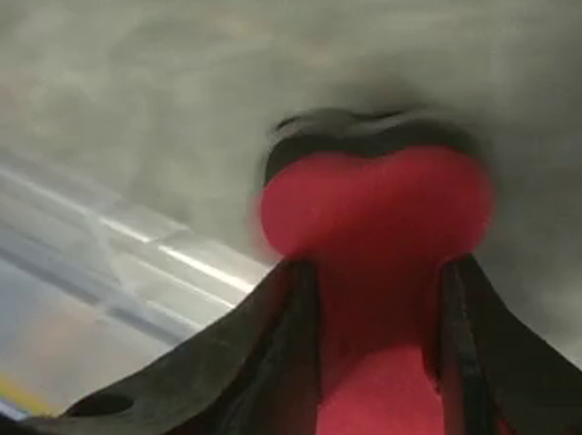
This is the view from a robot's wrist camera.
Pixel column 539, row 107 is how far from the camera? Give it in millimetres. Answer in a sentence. The distance between the lens and pixel column 539, row 107 is 124 mm.
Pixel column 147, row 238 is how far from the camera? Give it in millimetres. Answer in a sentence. The distance between the lens and pixel column 147, row 238 is 269 mm.
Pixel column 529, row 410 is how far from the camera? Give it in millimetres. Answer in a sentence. The distance between the lens and pixel column 529, row 410 is 71 mm.
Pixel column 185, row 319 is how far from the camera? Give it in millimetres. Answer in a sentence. The distance between the lens and pixel column 185, row 319 is 310 mm.
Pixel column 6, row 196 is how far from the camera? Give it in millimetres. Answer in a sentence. The distance between the lens and pixel column 6, row 196 is 312 mm.
